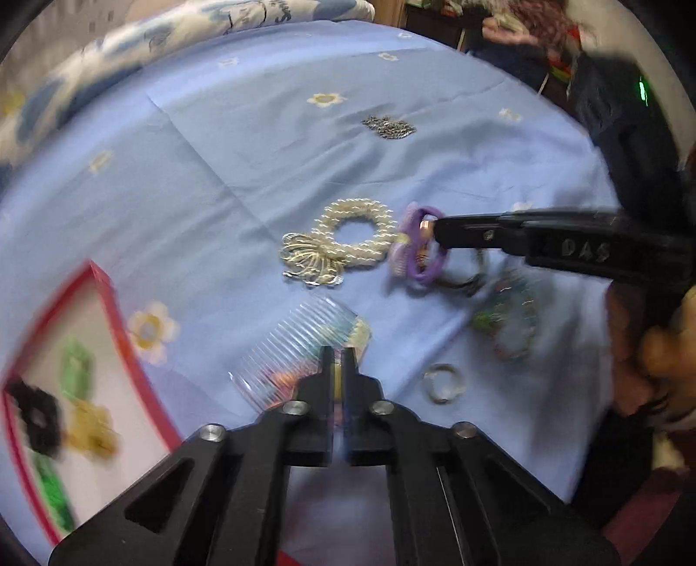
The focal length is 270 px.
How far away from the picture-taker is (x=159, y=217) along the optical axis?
0.643 ft

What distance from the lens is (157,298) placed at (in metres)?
0.163

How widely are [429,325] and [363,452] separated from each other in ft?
0.358

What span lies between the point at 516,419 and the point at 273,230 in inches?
8.44

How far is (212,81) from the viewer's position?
0.330 m

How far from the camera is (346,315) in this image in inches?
6.32

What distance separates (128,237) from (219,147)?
0.131 metres

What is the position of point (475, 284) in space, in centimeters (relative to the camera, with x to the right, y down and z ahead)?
(9.8, -0.1, 17.1)

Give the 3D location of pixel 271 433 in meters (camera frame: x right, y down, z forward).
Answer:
(-0.018, 0.040, 0.064)

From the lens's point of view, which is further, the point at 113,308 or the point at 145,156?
the point at 145,156

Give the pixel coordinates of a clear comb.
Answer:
(300, 348)

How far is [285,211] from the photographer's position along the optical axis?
0.200 metres

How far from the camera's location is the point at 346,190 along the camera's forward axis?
0.697 feet

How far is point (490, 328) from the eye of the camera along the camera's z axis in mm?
158

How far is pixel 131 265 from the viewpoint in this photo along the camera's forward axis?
0.572 ft

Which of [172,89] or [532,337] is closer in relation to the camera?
[532,337]

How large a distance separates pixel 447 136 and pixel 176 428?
0.370 m

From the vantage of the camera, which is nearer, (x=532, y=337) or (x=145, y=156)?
(x=532, y=337)
